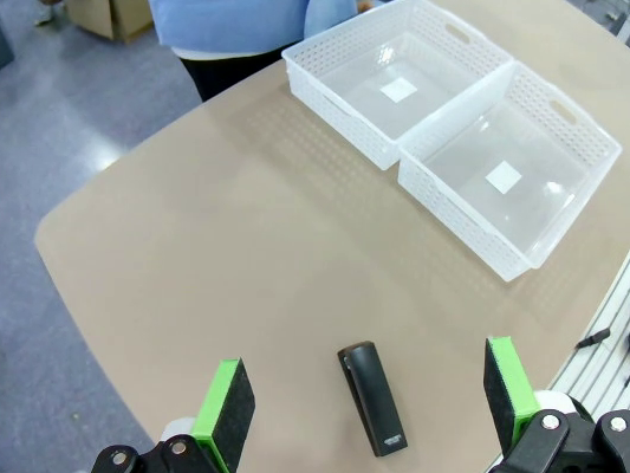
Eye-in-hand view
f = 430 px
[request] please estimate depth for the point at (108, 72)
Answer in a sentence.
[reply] The estimated depth of the point at (108, 72) from the camera is 192.3 centimetres.
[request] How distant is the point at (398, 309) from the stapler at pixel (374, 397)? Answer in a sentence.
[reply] The Euclidean distance from the stapler at pixel (374, 397) to the point at (398, 309) measures 11.7 centimetres.
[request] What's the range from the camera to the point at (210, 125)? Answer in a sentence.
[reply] In this image, the depth of the point at (210, 125) is roughly 58.4 centimetres.
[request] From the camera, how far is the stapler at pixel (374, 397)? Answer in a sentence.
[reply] The image puts the stapler at pixel (374, 397) at a depth of 39.2 centimetres.
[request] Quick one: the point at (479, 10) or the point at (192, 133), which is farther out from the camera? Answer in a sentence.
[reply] Checking the point at (192, 133) against the point at (479, 10), the farther from the camera turns out to be the point at (479, 10).
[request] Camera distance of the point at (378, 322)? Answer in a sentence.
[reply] In camera coordinates, the point at (378, 322) has a depth of 46.6 centimetres.
